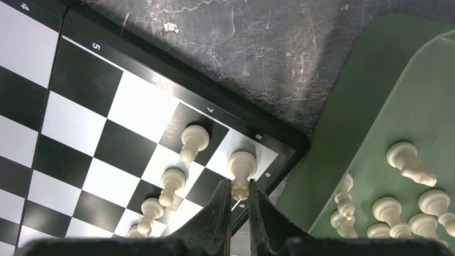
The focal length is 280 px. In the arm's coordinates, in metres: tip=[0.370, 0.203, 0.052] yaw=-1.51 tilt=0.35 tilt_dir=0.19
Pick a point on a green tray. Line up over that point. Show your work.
Green tray: pixel (425, 92)
Spot straight below the gripper: (241, 177)
Gap right in the picture ~ 0.104 m
Gap up in the picture ~ 0.041 m
Picture right, in the arm's axes = (cos(yaw), sin(yaw)) = (cos(-1.51), sin(-1.51)) = (0.061, -0.998)
Picture up, in the arm's axes = (-sin(yaw), cos(yaw)) = (0.998, 0.061)
Move = gap right * picture right + gap up * picture up = 0.104 * (0.061, -0.998) + 0.041 * (0.998, 0.061) = (0.047, -0.101) m
New position = tip + move = (0.370, 0.203) + (0.047, -0.101) = (0.417, 0.102) m
Length of the move = sqrt(0.047**2 + (-0.101)**2) = 0.111 m
Already lined up (within 0.02 m)? 0.111 >= 0.02, so no
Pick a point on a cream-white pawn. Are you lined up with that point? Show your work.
Cream-white pawn: pixel (400, 155)
Spot straight below the gripper: (241, 177)
Gap right in the picture ~ 0.097 m
Gap up in the picture ~ 0.003 m
Picture right, in the arm's axes = (cos(yaw), sin(yaw)) = (cos(-1.51), sin(-1.51)) = (0.061, -0.998)
Picture up, in the arm's axes = (-sin(yaw), cos(yaw)) = (0.998, 0.061)
Move = gap right * picture right + gap up * picture up = 0.097 * (0.061, -0.998) + 0.003 * (0.998, 0.061) = (0.009, -0.097) m
New position = tip + move = (0.370, 0.203) + (0.009, -0.097) = (0.379, 0.106) m
Length of the move = sqrt(0.009**2 + (-0.097)**2) = 0.097 m
Lined up (within 0.02 m)? 0.097 >= 0.02, so no
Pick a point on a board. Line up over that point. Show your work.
Board: pixel (90, 102)
Spot straight below the gripper: (241, 177)
Gap right in the picture ~ -0.084 m
Gap up in the picture ~ 0.039 m
Picture right, in the arm's axes = (cos(yaw), sin(yaw)) = (cos(-1.51), sin(-1.51)) = (0.061, -0.998)
Picture up, in the arm's axes = (-sin(yaw), cos(yaw)) = (0.998, 0.061)
Move = gap right * picture right + gap up * picture up = -0.084 * (0.061, -0.998) + 0.039 * (0.998, 0.061) = (0.034, 0.086) m
New position = tip + move = (0.370, 0.203) + (0.034, 0.086) = (0.404, 0.289) m
Length of the move = sqrt(0.034**2 + 0.086**2) = 0.092 m
Already lined up (within 0.02 m)? 0.092 >= 0.02, so no
